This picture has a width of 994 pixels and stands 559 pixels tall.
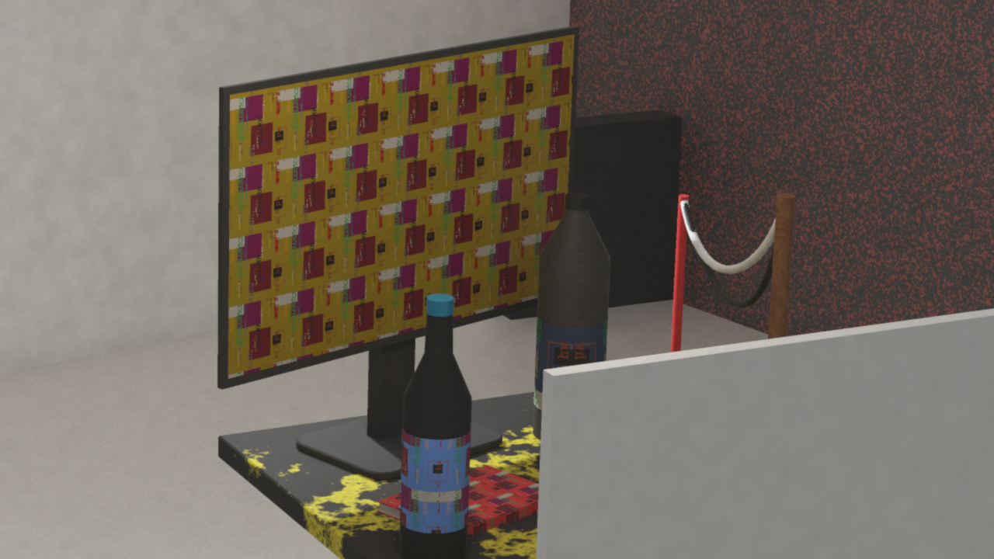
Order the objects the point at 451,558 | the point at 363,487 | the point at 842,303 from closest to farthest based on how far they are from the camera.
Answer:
the point at 451,558
the point at 363,487
the point at 842,303

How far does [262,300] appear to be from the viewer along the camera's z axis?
11.005 ft

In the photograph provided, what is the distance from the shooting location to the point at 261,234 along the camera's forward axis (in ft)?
10.922

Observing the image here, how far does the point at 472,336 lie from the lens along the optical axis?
21.160 feet

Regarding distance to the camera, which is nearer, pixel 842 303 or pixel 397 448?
pixel 397 448

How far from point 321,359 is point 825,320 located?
308.7 cm

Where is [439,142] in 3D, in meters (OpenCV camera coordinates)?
(-0.070, -0.166, 3.501)

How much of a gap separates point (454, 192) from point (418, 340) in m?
2.883

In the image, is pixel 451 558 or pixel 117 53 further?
pixel 117 53

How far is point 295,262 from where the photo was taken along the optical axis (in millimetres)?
3377

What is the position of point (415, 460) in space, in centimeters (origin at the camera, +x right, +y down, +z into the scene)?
(-9.0, 19.9, 317.5)

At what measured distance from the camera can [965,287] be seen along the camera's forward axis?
6050mm

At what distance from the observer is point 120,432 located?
5.777m

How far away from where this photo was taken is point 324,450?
3521 millimetres

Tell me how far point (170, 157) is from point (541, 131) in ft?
8.944

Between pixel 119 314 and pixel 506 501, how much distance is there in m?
3.013

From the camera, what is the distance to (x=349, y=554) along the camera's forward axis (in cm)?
326.8

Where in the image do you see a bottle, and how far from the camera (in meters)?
(571, 296), 3.541 meters
